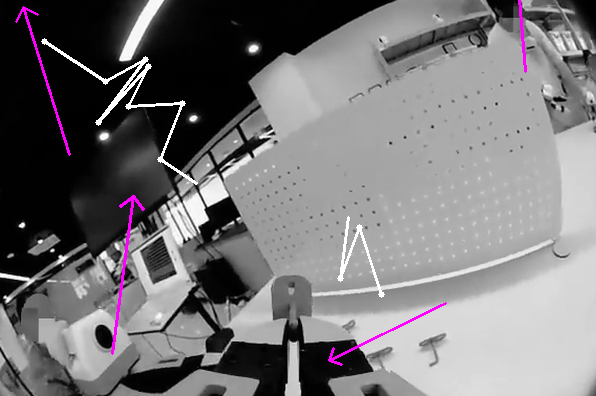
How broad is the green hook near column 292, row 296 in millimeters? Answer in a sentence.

The green hook near column 292, row 296 is approximately 25 millimetres in width.

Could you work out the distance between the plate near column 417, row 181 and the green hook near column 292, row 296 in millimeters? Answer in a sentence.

The real-world distance between the plate near column 417, row 181 and the green hook near column 292, row 296 is approximately 303 millimetres.

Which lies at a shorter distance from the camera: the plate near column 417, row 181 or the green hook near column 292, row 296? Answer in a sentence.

Of the plate near column 417, row 181 and the green hook near column 292, row 296, the shallower in depth is the green hook.

